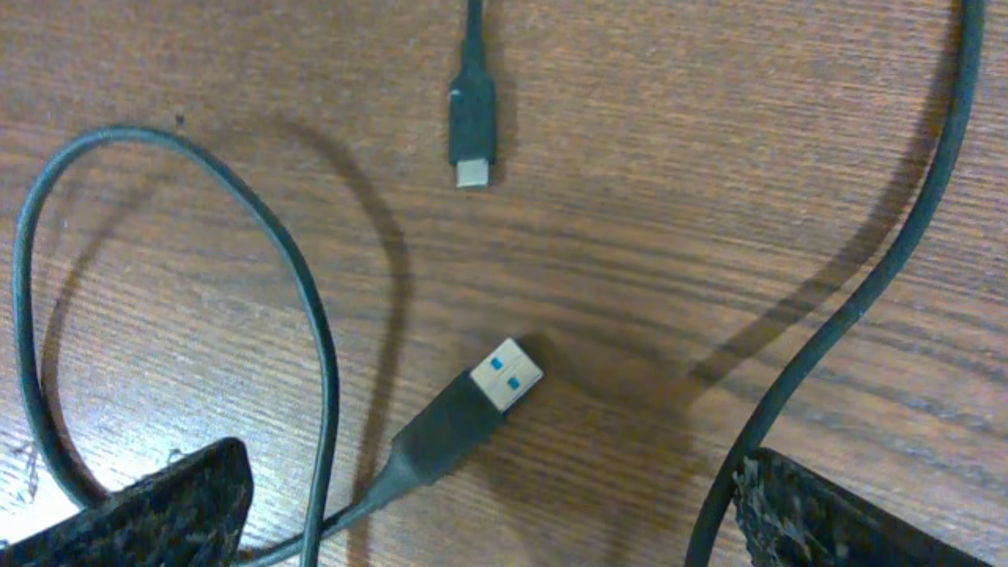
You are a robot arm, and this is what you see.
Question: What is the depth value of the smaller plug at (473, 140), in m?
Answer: It's about 0.14 m away.

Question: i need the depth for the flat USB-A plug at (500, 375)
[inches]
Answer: Approximately 5 in.

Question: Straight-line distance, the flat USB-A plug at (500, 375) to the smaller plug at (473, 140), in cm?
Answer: That's roughly 6 cm.

